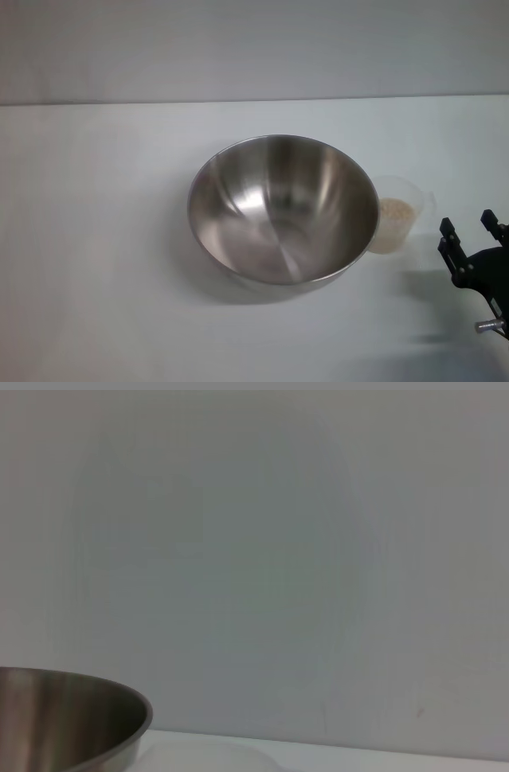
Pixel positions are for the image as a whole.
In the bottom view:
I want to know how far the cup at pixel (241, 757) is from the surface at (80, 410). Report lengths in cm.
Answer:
34.6 centimetres
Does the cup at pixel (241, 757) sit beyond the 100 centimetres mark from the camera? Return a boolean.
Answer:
false
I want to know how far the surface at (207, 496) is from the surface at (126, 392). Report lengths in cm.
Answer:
11.6 centimetres
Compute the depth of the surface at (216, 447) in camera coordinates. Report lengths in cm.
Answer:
47.0 centimetres
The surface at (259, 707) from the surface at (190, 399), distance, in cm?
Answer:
28.8 centimetres
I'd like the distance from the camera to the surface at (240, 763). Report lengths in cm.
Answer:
45.5 centimetres
